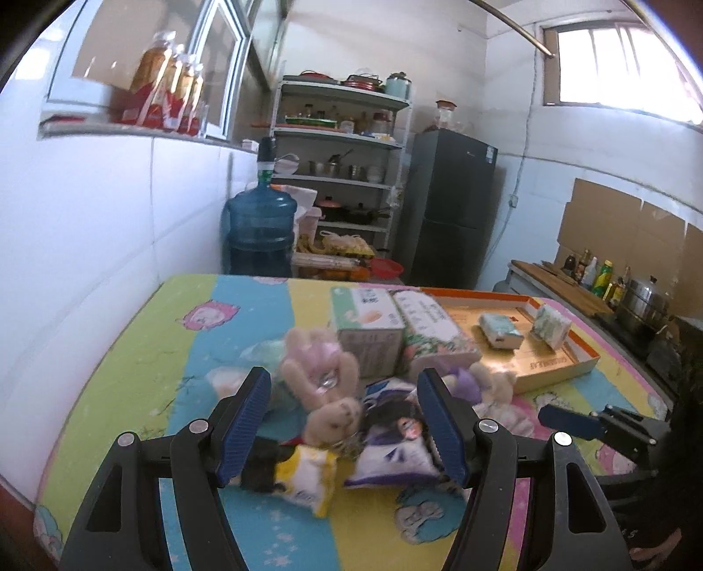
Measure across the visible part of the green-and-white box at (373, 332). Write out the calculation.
True size ~ 6.4 cm
Endpoints: (337, 333), (403, 332)
Apparent size = sqrt((403 - 337)**2 + (333 - 332)**2) = 66 px
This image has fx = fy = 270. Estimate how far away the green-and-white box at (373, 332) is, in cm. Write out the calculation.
Distance from the camera = focal length * true size / apparent size = 270 * 6.4 / 66 = 26.2 cm
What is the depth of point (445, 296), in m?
0.46
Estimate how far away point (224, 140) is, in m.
0.88
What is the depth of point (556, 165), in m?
1.31
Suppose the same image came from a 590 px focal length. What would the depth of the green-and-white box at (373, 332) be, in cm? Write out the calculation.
Distance from the camera = focal length * true size / apparent size = 590 * 6.4 / 66 = 57.2 cm
